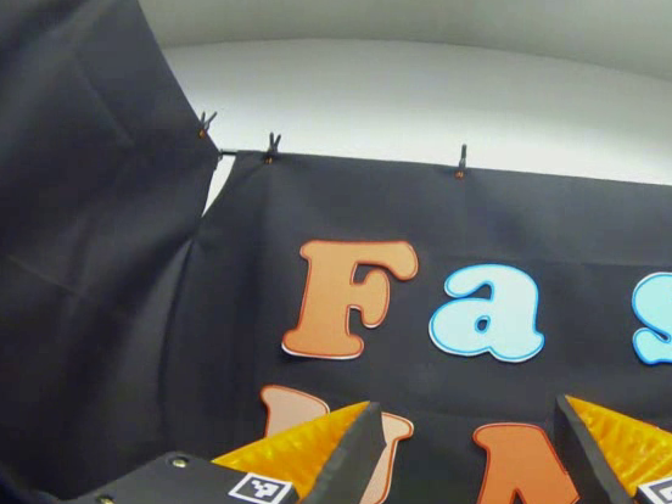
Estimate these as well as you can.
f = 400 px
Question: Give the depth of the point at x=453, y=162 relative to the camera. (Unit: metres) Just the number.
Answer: 0.934

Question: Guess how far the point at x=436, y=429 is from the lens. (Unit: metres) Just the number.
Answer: 0.589

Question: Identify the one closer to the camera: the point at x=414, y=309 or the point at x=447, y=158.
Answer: point at x=414, y=309

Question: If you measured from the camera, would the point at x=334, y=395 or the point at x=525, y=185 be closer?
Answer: point at x=334, y=395

